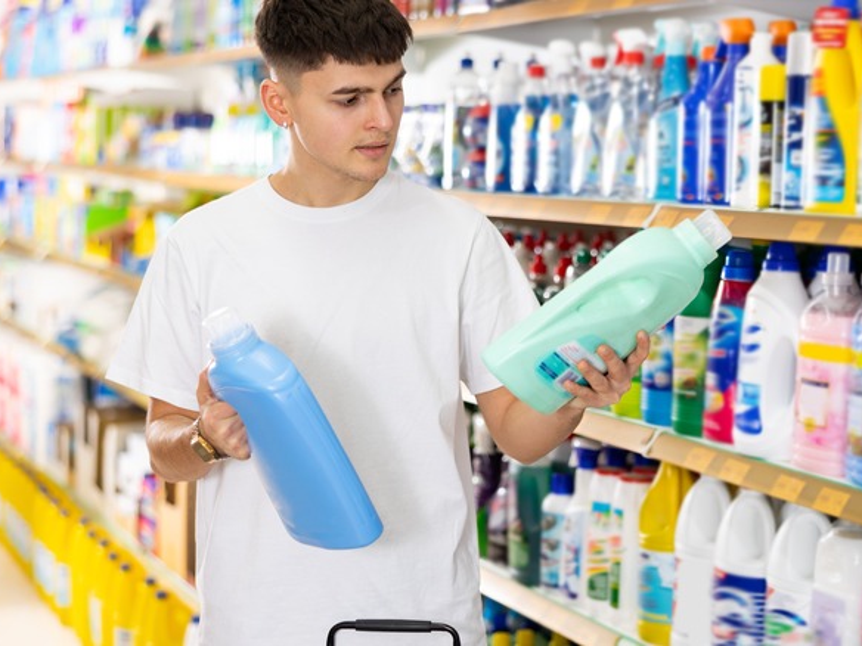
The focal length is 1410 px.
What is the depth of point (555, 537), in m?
2.883
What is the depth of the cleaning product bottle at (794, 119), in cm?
218.8
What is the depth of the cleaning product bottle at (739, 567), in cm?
238.7
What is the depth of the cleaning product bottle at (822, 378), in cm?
215.6
